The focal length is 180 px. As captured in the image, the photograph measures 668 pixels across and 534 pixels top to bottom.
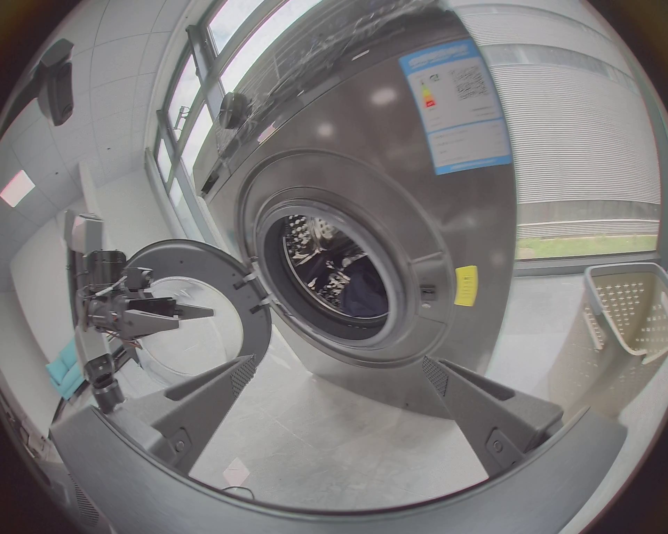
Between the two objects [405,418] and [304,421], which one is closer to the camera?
[405,418]

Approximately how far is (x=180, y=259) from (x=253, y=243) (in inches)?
6.94

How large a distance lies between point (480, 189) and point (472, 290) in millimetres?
106

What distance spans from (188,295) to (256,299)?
164 mm

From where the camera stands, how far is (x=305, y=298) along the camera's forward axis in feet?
1.542

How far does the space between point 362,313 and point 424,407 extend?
1.007 feet

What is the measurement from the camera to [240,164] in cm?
25.0

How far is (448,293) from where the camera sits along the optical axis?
0.190 metres

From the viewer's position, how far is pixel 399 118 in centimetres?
12.3

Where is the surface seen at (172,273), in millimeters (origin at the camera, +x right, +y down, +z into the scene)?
(-371, 14, 326)

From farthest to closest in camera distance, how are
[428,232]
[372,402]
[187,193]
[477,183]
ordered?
[187,193] → [372,402] → [428,232] → [477,183]

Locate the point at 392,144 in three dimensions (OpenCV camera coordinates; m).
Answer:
(0.051, -0.110, 0.140)

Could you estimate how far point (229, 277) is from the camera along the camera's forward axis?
1.266ft

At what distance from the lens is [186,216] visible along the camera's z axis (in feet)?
6.965

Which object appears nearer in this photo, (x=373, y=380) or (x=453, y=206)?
(x=453, y=206)

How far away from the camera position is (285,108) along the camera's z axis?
0.162m

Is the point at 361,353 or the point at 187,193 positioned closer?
the point at 361,353

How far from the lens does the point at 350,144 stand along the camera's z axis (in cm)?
15.9

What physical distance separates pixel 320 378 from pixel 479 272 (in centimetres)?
69.5

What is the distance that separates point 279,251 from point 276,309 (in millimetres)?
177

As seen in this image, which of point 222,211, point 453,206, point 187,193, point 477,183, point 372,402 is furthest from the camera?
point 187,193

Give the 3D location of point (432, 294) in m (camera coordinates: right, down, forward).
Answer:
(0.121, 0.034, 0.206)

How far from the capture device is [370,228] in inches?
8.24
